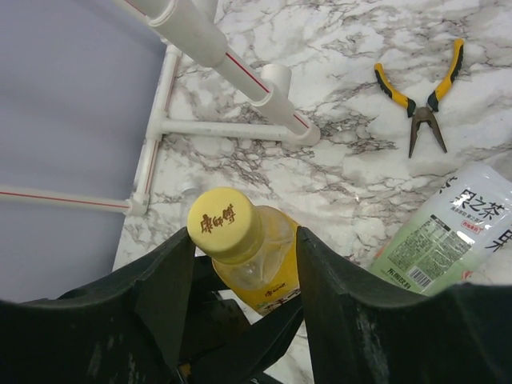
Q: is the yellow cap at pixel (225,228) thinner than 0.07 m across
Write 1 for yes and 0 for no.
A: 1
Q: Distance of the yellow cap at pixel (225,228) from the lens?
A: About 13.0 cm.
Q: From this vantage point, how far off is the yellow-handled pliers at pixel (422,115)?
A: About 41.6 cm.
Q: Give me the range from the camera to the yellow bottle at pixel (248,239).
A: 13.2 cm, roughly.
